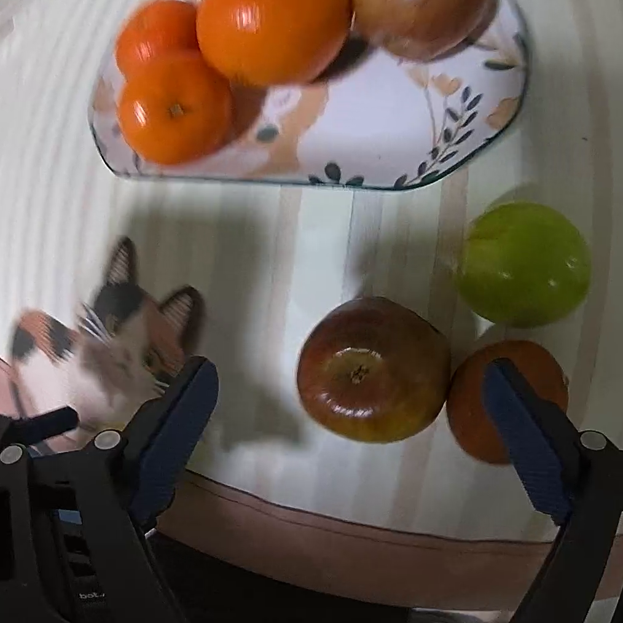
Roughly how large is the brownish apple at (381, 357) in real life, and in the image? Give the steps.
True span: about 5.7 cm
Opposite edges: (342, 436), (406, 308)
Span in the image = sqrt((406 - 342)^2 + (436 - 308)^2) = 143 px
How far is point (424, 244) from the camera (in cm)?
18.4
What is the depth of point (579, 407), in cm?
16.2
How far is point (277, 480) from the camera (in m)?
0.20
